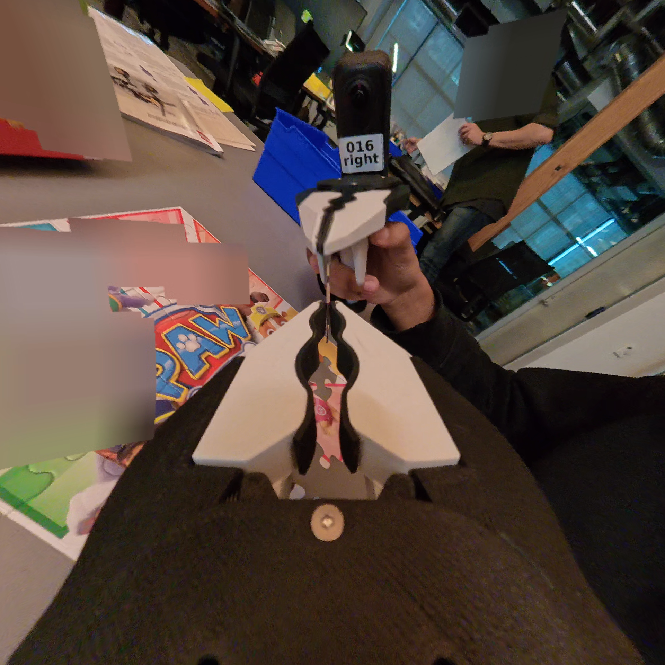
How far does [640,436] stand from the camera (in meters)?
0.26

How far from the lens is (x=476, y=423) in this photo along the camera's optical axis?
7.3cm

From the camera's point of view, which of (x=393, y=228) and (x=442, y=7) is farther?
(x=442, y=7)

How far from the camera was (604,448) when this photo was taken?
0.27 metres

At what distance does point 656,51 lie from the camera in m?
2.42

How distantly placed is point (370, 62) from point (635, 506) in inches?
15.57

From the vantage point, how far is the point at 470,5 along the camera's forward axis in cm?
423.2

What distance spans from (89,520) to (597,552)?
0.33m

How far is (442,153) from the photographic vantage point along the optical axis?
5.040 ft

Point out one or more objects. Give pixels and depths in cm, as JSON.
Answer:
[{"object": "blue bin", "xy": [287, 169], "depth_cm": 41.5}, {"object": "person", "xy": [486, 173], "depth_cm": 153.1}, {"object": "booklet", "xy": [162, 90], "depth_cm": 40.1}, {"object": "partly joined cartoon jigsaw", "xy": [201, 342], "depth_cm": 20.2}]

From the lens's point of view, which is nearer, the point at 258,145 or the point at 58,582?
the point at 58,582

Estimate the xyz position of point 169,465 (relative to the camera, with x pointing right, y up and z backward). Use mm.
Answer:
(-37, -30, -63)

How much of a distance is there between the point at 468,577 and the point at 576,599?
0.02 m

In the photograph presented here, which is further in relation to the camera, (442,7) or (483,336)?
(442,7)

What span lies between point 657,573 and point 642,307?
3.08 meters

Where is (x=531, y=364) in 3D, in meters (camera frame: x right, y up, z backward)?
(1.937, -0.308, -2.716)

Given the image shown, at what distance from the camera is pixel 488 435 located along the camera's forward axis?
0.07m

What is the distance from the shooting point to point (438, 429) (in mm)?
72
